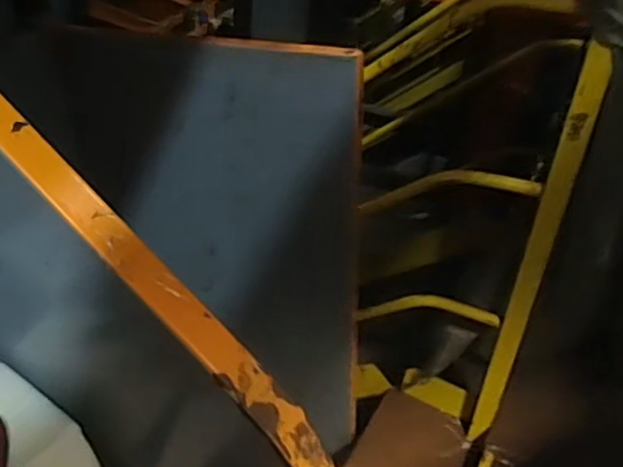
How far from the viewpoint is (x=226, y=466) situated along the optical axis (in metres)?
0.685

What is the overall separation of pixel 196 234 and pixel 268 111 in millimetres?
394

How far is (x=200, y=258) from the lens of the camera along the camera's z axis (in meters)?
1.538

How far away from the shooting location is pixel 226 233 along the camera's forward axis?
147.3 cm

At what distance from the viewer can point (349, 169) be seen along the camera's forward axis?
1233 mm

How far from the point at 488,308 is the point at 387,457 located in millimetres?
411

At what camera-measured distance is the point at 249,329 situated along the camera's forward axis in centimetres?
157.4

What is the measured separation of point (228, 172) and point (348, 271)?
12.48 inches

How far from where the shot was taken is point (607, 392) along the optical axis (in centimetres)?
184.4

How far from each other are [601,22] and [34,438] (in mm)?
972

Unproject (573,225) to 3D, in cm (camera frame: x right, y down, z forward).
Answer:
(48.3, -1.7, 142.9)

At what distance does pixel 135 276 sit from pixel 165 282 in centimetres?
2.3

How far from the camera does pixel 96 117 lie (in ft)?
4.815

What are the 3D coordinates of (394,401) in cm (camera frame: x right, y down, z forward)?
(18.7, 41.8, 173.1)

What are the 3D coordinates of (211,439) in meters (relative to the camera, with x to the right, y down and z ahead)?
(-0.108, 0.219, 0.692)

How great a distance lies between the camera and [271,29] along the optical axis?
118.3 centimetres

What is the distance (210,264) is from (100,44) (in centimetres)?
56.8

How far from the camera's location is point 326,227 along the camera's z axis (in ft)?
4.446
